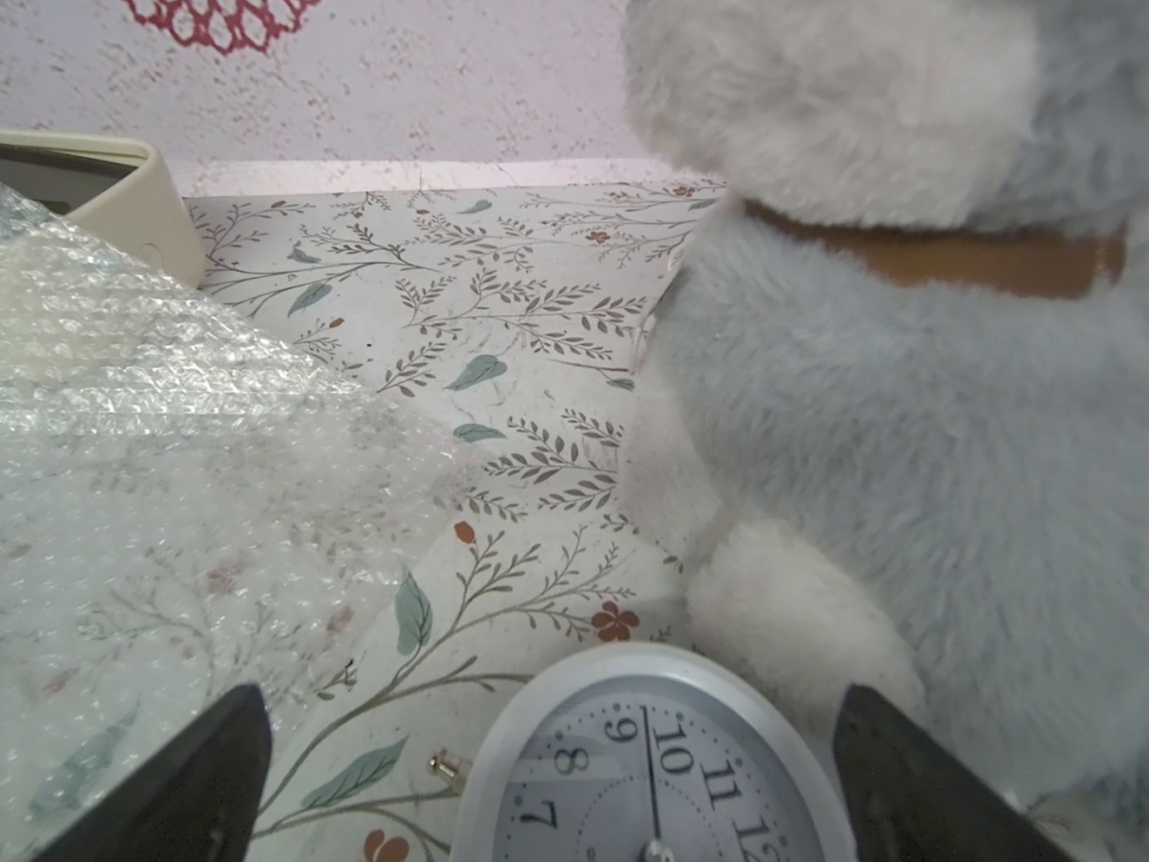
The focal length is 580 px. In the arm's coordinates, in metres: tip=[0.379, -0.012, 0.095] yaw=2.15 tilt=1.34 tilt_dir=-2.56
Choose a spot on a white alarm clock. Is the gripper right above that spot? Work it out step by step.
White alarm clock: at (650, 801)
Spot straight below the gripper: (558, 821)
Offset right in the picture ≈ 0.021 m
Offset up in the picture ≈ 0.004 m
Picture right, in the arm's axes = (cos(yaw), sin(yaw)) = (cos(2.15), sin(2.15)) = (-0.547, 0.837)
Picture up, in the arm's axes = (-sin(yaw), cos(yaw)) = (-0.837, -0.547)
Move = offset right × picture right + offset up × picture up = 0.021 × (-0.547, 0.837) + 0.004 × (-0.837, -0.547) = (-0.015, 0.015) m
Target = tip + move = (0.379, -0.012) + (-0.015, 0.015) = (0.364, 0.003) m
Length of the move = √((-0.015)² + 0.015²) = 0.021 m
Lined up (within 0.02 m)? 0.021 ≥ 0.02, so no
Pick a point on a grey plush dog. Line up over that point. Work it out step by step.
Grey plush dog: at (939, 469)
Spot straight below the gripper: (558, 821)
Offset right in the picture ≈ 0.076 m
Offset up in the picture ≈ 0.039 m
Picture right, in the arm's axes = (cos(yaw), sin(yaw)) = (cos(2.15), sin(2.15)) = (-0.547, 0.837)
Picture up, in the arm's axes = (-sin(yaw), cos(yaw)) = (-0.837, -0.547)
Move = offset right × picture right + offset up × picture up = 0.076 × (-0.547, 0.837) + 0.039 × (-0.837, -0.547) = (-0.074, 0.042) m
Target = tip + move = (0.379, -0.012) + (-0.074, 0.042) = (0.305, 0.030) m
Length of the move = √((-0.074)² + 0.042²) = 0.085 m
Already lined up (within 0.02 m)? 0.085 ≥ 0.02, so no
